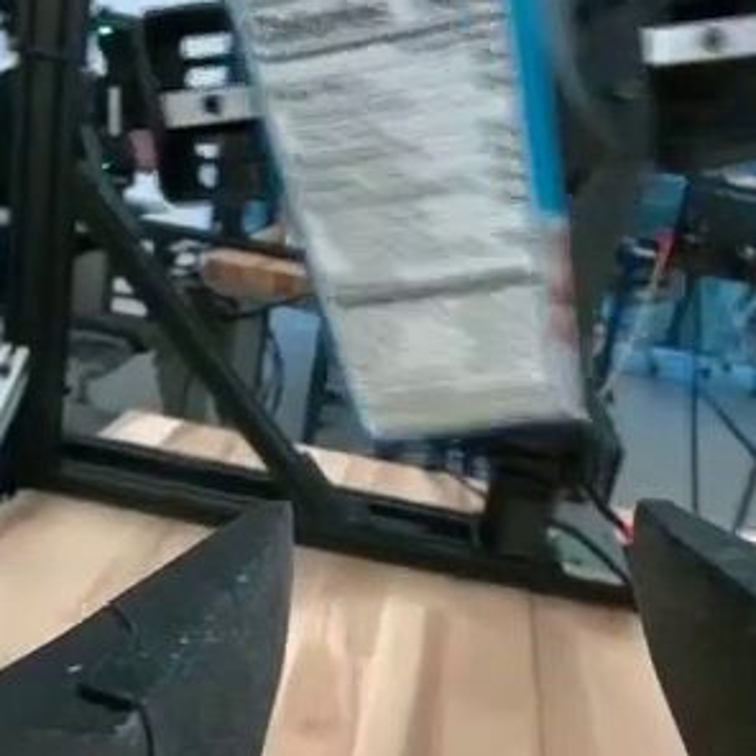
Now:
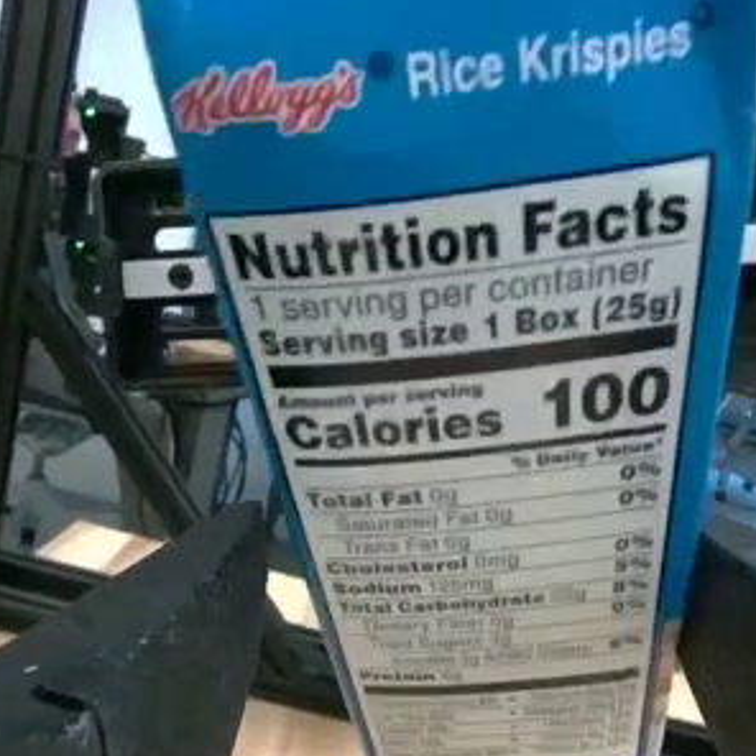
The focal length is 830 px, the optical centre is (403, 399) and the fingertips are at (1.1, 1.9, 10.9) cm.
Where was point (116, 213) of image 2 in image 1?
[155, 54]
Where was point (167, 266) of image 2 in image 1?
[202, 97]
